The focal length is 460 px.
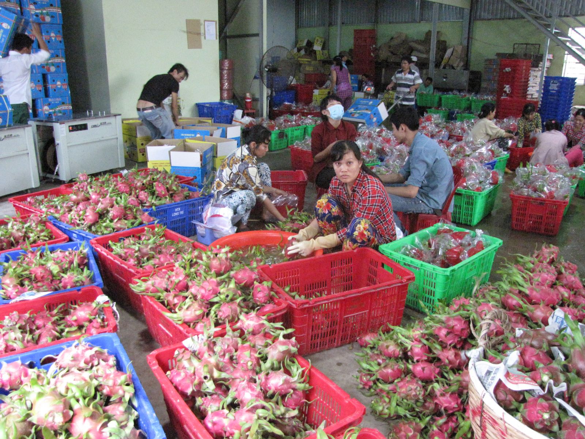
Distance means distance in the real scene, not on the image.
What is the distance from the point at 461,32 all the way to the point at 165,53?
8356mm

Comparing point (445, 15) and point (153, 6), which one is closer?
point (153, 6)

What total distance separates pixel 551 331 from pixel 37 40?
7118 millimetres

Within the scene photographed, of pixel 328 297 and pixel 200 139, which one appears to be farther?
pixel 200 139

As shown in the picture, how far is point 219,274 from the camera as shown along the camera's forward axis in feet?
7.74

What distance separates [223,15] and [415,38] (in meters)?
5.41

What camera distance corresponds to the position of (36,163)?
5484mm

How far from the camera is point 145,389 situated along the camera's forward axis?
7.54 feet

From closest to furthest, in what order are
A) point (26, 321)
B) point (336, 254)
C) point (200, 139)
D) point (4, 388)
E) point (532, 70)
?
1. point (4, 388)
2. point (26, 321)
3. point (336, 254)
4. point (200, 139)
5. point (532, 70)

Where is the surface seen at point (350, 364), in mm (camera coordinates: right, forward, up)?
(311, 2482, -782)

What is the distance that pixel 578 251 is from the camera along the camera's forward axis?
166 inches

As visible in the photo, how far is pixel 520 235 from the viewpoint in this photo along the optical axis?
457 centimetres

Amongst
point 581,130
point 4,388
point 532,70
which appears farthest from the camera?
point 532,70

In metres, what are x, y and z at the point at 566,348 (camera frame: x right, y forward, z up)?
(0.95, 1.59, -0.45)

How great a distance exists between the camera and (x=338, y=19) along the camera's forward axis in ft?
40.5

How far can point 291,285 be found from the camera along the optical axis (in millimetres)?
2672

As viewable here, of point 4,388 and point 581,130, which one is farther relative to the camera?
point 581,130

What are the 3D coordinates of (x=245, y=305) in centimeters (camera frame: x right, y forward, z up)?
(-23, 220, -41)

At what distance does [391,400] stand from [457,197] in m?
3.22

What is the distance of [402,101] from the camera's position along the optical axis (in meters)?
8.85

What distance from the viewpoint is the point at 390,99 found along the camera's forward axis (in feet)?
35.2

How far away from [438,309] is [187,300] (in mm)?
1255

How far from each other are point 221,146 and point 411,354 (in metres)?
4.01
